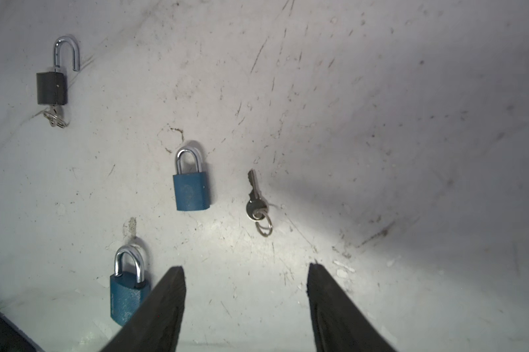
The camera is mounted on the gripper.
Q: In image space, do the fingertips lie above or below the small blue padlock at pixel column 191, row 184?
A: below
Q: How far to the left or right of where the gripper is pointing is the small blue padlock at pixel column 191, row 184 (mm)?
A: left 34 mm
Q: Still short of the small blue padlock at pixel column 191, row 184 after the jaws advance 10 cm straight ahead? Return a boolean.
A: false
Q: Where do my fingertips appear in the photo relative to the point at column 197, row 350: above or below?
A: above
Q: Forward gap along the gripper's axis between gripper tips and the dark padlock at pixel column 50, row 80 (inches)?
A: 6.0 in
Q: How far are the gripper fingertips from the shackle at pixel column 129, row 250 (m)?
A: 0.131 m
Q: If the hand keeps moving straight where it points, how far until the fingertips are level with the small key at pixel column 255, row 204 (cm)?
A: 5.1 cm
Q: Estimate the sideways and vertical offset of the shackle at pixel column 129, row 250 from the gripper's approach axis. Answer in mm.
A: left 92 mm and down 64 mm
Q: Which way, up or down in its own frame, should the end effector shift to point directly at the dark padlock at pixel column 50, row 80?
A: up
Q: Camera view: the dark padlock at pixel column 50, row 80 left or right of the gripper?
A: left
